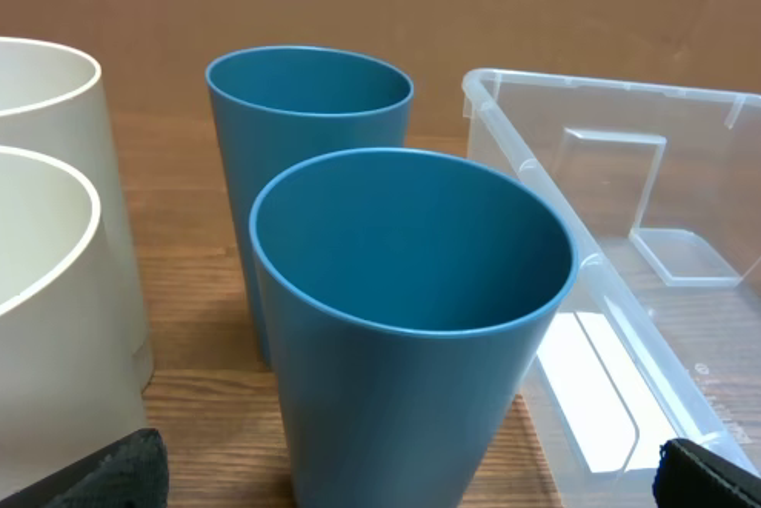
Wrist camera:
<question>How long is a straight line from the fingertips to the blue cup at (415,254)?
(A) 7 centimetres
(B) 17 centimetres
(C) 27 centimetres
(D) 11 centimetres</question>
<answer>D</answer>
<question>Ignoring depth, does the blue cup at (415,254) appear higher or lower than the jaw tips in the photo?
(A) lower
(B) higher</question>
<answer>B</answer>
